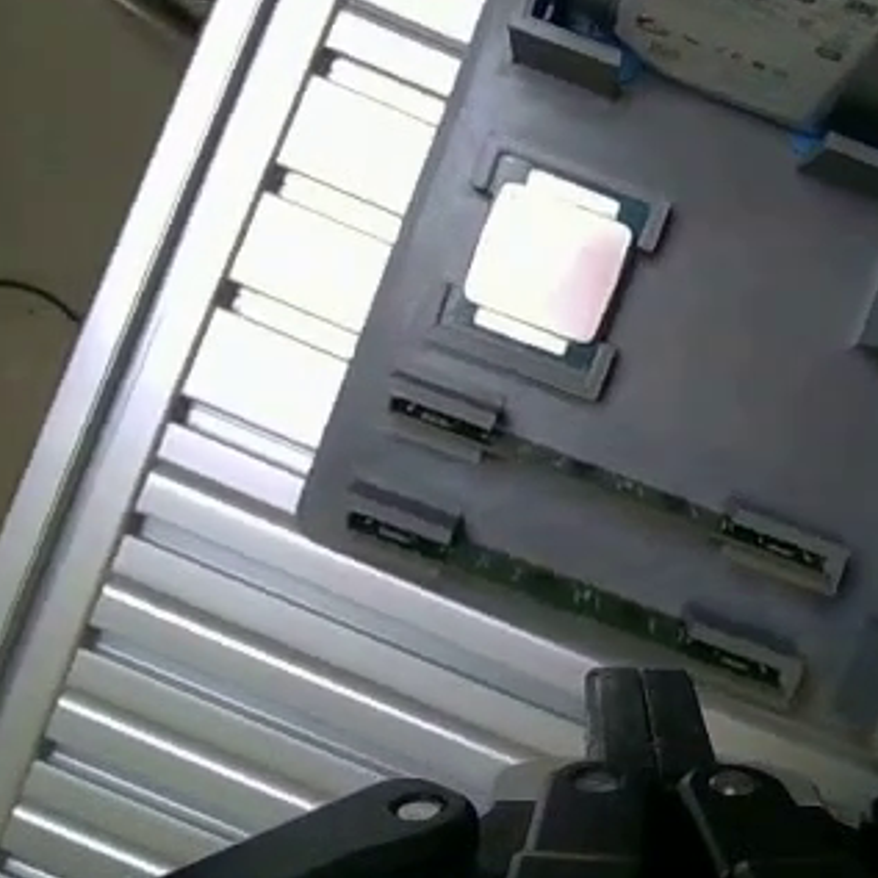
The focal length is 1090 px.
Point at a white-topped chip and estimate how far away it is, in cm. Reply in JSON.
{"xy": [549, 256], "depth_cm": 32.2}
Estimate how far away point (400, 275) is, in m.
0.338
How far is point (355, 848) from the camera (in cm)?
9.5
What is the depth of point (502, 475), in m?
0.339
